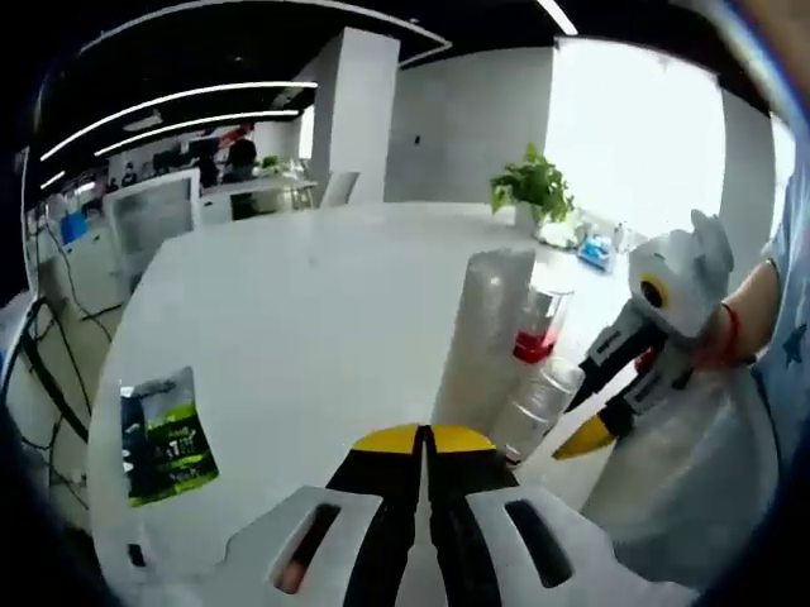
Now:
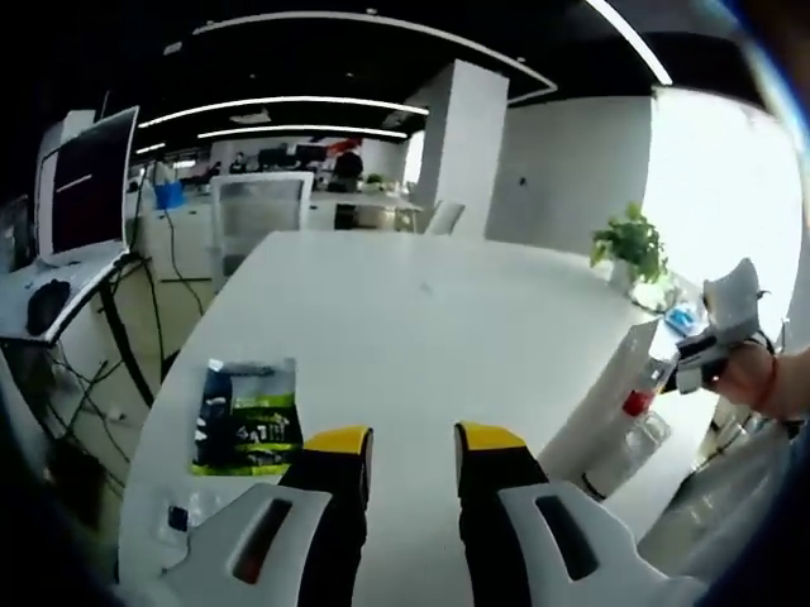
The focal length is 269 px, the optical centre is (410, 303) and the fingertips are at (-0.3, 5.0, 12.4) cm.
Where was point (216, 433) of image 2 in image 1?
[139, 460]
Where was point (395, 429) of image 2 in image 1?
[301, 420]
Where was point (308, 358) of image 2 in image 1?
[207, 364]
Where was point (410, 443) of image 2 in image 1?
[312, 429]
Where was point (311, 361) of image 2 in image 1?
[212, 366]
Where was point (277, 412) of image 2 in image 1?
[184, 425]
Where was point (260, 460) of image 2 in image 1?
[178, 478]
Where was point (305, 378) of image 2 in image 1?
[203, 384]
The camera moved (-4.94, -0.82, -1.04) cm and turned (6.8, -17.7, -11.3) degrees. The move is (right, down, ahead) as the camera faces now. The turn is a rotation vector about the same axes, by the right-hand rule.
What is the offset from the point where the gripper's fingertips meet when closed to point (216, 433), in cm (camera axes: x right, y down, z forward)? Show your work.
In image 1: (139, 460)
Lens distortion: too large to triangulate
Depth by eye ~ 18.8 cm
Right of the camera ~ -18.8 cm
Down from the camera ~ 12.7 cm
From the fingertips = (right, down, depth) - fingertips = (-18.8, 12.7, 18.8) - (-0.3, 5.0, 12.4) = (-18.5, 7.7, 6.4) cm
Is that point where the fingertips would close? no
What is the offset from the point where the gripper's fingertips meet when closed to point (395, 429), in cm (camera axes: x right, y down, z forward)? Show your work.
In image 1: (301, 420)
Lens distortion: too large to triangulate
Depth by eye ~ 24.6 cm
Right of the camera ~ -1.4 cm
Down from the camera ~ 12.5 cm
From the fingertips = (right, down, depth) - fingertips = (-1.4, 12.5, 24.6) - (-0.3, 5.0, 12.4) = (-1.1, 7.5, 12.2) cm
Is that point where the fingertips would close? no
